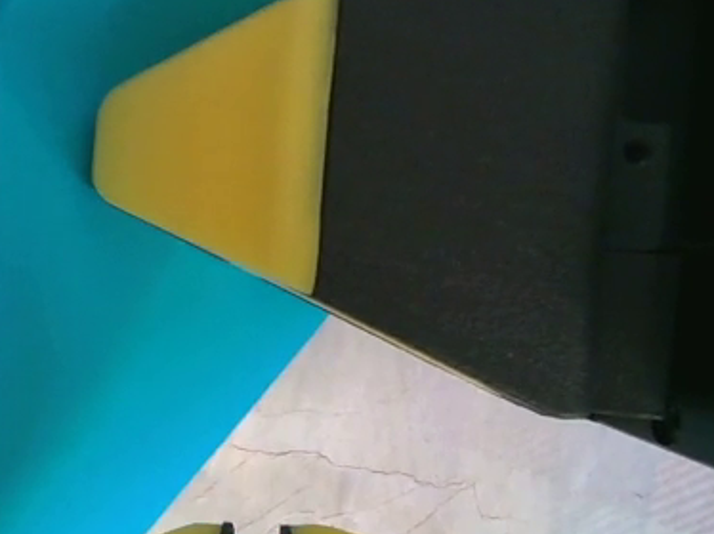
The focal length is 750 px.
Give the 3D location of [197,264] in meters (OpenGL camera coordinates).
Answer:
(-0.027, 0.000, -0.126)

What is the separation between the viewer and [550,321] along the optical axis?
8.8 cm

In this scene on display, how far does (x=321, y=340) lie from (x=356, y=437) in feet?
0.096

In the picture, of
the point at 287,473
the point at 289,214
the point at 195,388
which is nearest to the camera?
the point at 289,214

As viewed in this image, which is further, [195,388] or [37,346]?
[195,388]

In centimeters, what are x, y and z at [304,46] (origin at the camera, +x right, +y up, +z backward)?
(-0.6, 2.4, -8.4)

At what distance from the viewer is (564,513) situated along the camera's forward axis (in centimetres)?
28.8

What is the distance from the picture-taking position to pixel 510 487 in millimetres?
246

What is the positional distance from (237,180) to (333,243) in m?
0.014

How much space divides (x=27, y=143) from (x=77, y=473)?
52 mm

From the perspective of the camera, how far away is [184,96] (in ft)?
0.305

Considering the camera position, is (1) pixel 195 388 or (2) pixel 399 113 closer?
(2) pixel 399 113

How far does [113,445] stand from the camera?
11.8 centimetres

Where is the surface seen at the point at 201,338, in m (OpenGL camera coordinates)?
(-0.027, -0.013, -0.129)

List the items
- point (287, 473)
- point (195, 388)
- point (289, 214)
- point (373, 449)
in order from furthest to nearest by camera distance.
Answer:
1. point (373, 449)
2. point (287, 473)
3. point (195, 388)
4. point (289, 214)

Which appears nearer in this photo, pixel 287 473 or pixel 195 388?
pixel 195 388

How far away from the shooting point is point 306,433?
0.158 meters

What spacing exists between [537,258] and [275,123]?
0.108 ft

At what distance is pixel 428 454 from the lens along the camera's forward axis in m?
0.201

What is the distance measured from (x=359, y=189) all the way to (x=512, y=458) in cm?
18.0

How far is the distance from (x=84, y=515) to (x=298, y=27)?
3.27 inches

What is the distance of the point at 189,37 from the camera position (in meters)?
0.118

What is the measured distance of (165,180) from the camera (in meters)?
0.095
